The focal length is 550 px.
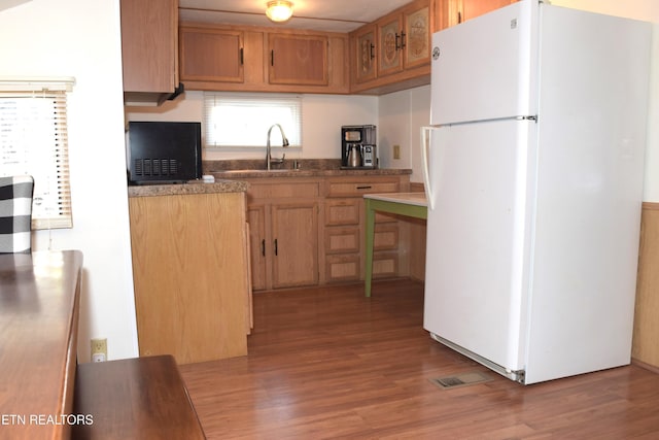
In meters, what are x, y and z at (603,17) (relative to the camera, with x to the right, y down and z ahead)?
(1.20, -0.89, 2.39)

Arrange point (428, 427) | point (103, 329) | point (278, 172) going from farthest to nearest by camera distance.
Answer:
point (278, 172), point (103, 329), point (428, 427)

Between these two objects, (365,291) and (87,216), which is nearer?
(87,216)

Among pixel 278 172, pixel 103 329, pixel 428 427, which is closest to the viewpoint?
pixel 428 427

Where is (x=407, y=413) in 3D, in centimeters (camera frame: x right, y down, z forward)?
(31, 76, 214)

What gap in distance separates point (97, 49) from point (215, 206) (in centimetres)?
86

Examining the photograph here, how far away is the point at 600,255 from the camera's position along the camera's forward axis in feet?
8.20

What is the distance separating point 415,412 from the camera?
2152mm

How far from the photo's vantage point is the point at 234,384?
244cm

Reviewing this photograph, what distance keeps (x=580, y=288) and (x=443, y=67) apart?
1.24 meters

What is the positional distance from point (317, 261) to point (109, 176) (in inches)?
86.8

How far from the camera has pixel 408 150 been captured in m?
4.57

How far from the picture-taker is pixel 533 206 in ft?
7.59

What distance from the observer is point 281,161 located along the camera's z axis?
4746 mm

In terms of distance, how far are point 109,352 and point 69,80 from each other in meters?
1.20

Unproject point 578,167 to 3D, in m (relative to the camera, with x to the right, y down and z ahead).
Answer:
(1.10, -0.23, 2.40)

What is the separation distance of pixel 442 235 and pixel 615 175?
845 millimetres

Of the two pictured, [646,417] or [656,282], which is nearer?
[646,417]

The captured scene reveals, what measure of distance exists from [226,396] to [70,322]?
168 cm

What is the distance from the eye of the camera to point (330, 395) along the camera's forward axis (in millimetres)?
2328

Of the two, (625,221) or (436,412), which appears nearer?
(436,412)

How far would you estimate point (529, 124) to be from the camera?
227 cm

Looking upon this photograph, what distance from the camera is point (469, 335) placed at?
2.66 metres
